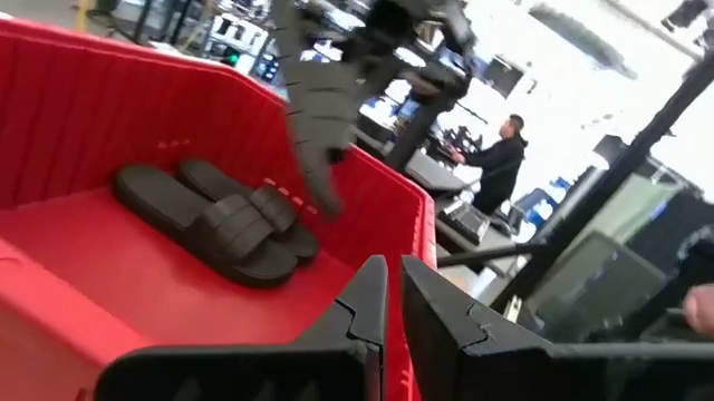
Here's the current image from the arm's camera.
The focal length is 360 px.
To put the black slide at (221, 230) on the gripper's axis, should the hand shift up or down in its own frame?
down
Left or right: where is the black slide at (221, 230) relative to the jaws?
left
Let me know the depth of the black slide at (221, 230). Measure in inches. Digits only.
16.8
